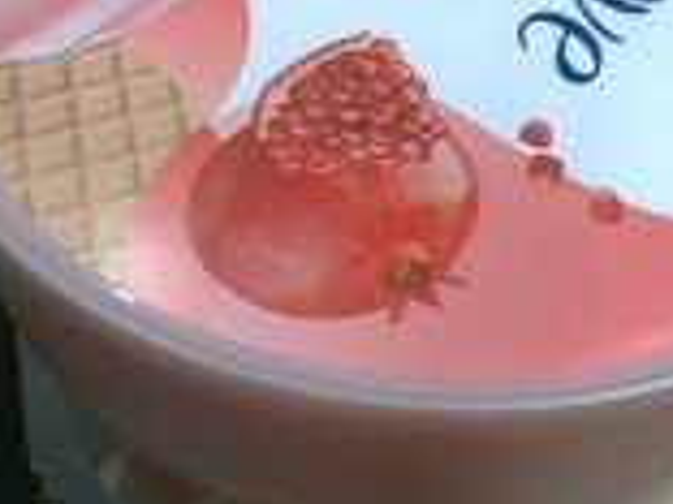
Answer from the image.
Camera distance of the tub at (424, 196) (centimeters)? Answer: 6.9
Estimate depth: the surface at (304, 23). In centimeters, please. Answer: 7.8
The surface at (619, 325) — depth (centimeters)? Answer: 6.2
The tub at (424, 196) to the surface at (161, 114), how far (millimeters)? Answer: 22
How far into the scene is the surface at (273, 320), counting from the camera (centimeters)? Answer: 6.3
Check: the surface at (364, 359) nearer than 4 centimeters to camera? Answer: no
